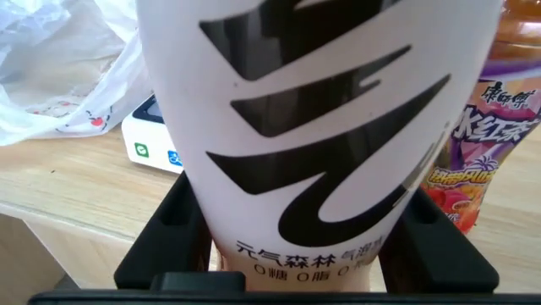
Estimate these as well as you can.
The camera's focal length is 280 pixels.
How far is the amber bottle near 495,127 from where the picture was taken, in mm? 164 millimetres.
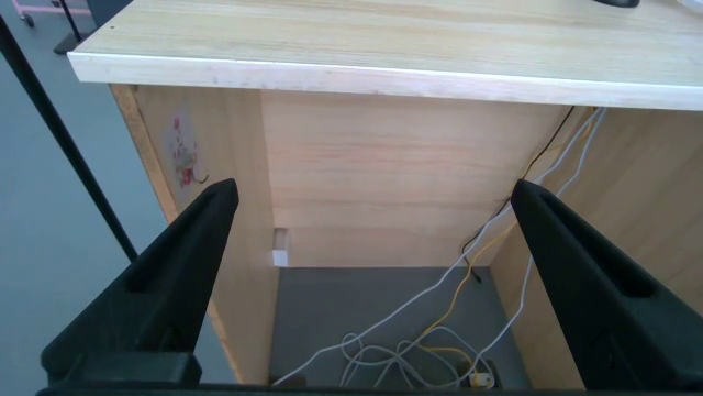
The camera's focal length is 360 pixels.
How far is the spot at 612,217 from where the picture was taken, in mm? 788 millimetres.
